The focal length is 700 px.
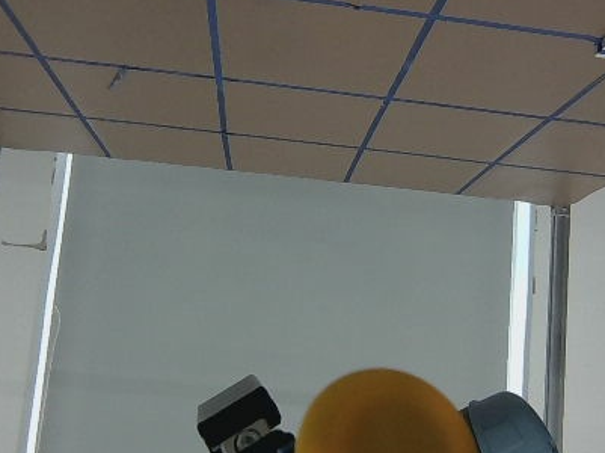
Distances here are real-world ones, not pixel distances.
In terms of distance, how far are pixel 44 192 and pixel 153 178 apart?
1.264 feet

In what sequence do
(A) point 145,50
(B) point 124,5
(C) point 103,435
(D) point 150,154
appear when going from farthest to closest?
(C) point 103,435, (D) point 150,154, (A) point 145,50, (B) point 124,5

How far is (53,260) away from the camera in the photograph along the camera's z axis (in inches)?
99.65

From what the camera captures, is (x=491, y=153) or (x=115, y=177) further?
(x=115, y=177)

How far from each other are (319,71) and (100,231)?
5.926 feet

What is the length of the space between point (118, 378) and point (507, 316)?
56.25 inches

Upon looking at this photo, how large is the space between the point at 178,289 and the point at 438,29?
189.9cm

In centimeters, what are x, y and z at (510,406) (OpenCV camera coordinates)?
(13.4, 11.6, 44.0)

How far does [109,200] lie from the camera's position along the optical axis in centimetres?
257.8

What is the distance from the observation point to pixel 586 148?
1.118 meters

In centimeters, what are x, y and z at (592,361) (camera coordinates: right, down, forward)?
(107.8, 50.2, 255.1)

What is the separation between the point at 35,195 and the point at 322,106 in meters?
1.807

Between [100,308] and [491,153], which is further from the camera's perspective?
[100,308]

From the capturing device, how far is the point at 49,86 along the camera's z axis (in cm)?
107.9

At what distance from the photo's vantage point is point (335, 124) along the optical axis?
1119 mm

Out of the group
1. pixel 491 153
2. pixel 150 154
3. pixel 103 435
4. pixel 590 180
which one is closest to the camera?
pixel 491 153

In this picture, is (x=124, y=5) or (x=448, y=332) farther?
(x=448, y=332)

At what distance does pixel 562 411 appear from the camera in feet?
4.591

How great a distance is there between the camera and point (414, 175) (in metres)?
1.363

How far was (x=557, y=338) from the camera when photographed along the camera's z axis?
4.703ft

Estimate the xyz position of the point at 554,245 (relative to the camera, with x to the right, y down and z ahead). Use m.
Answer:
(0.537, 0.040, 1.478)

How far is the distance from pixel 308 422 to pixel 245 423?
0.098 meters

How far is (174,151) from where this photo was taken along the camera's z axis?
4.441 ft
